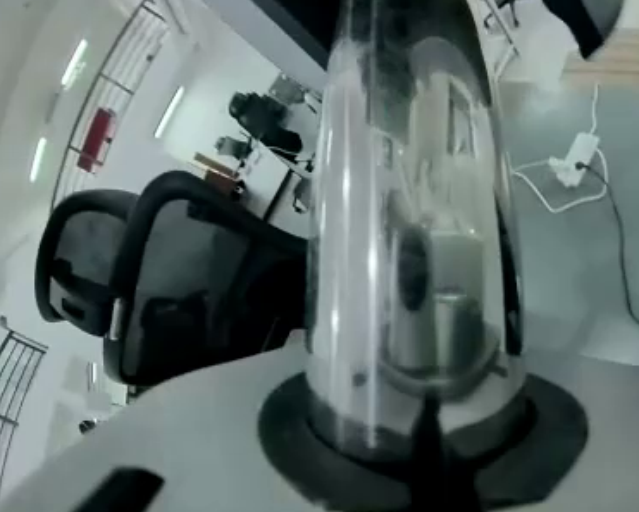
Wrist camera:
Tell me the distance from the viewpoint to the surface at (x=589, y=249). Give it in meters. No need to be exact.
0.57m
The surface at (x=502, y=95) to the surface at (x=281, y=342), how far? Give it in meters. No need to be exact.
1.50m
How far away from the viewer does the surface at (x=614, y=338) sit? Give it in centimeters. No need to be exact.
47cm
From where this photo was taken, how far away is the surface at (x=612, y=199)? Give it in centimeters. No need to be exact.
50cm
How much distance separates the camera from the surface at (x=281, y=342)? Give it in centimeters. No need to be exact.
65cm
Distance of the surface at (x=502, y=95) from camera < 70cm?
no
